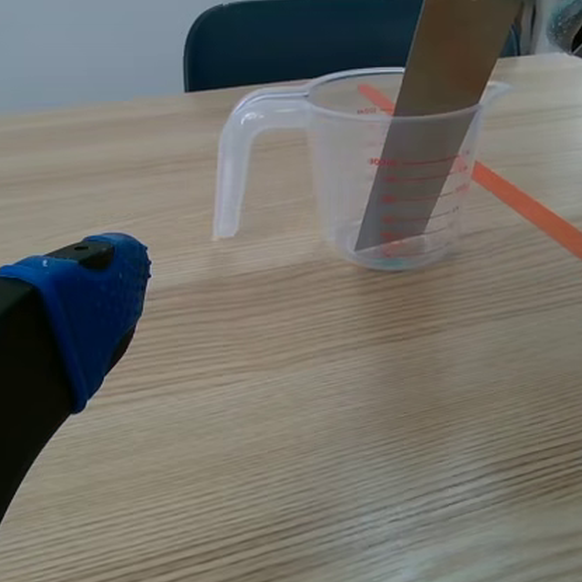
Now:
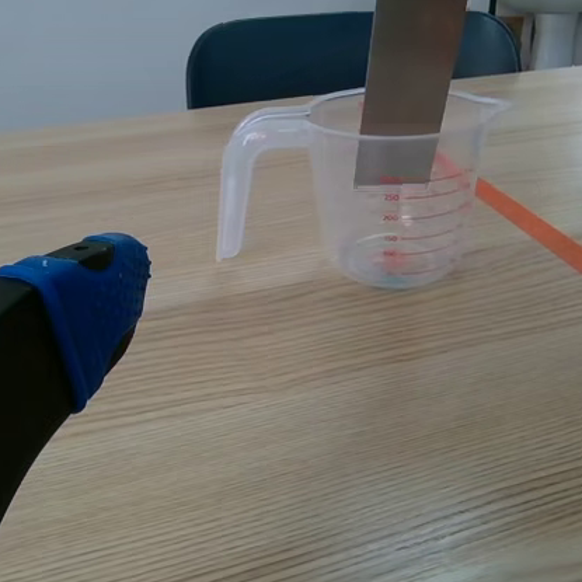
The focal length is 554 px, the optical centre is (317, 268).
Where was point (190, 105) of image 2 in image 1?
[186, 88]
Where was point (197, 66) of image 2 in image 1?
[194, 48]
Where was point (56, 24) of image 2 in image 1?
[52, 6]
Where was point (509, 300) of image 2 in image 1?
[504, 281]
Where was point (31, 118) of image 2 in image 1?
[27, 101]
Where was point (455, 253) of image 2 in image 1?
[451, 234]
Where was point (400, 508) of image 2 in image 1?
[394, 482]
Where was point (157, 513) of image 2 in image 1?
[155, 487]
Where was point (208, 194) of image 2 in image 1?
[205, 176]
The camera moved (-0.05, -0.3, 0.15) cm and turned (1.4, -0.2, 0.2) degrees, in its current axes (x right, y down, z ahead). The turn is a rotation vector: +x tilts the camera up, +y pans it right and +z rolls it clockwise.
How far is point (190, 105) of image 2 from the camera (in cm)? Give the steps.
Same point in image 1: (186, 88)
Lens distortion: small
Corrected for the turn = (186, 88) rotated by (-1.4, 0.2, -0.2) degrees = (188, 103)
Parallax in x = 188 − 190 = -2 px, too small to triangulate
Depth ≈ 69.2 cm
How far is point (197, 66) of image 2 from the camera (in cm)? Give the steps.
Same point in image 1: (194, 48)
Lens distortion: small
Corrected for the turn = (194, 48) rotated by (-1.4, 0.2, -0.2) degrees = (196, 64)
Parallax in y = 64 − 66 = -2 px, too small to triangulate
Depth ≈ 68.2 cm
